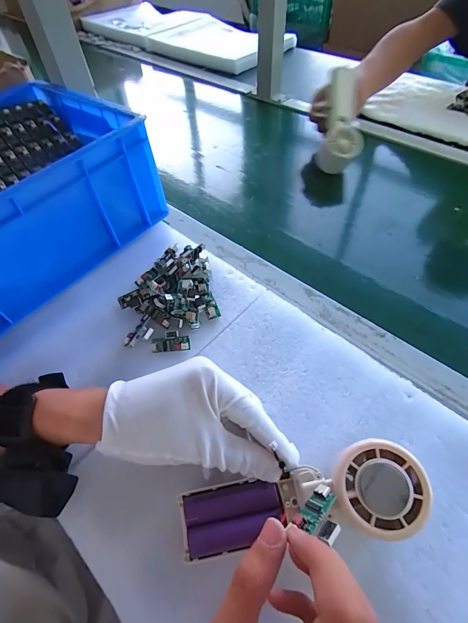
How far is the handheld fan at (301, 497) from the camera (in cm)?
21.5
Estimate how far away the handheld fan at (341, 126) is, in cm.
54.0
